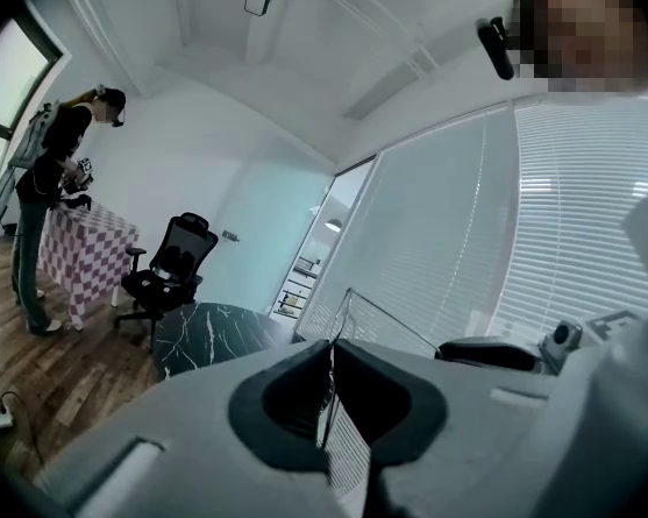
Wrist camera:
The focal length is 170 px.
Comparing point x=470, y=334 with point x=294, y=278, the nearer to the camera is point x=470, y=334.
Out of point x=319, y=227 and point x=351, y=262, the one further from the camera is point x=319, y=227.
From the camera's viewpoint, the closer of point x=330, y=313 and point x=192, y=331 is point x=192, y=331.
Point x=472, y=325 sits 0.46 m from the camera.
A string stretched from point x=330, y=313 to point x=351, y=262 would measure 0.38 m.
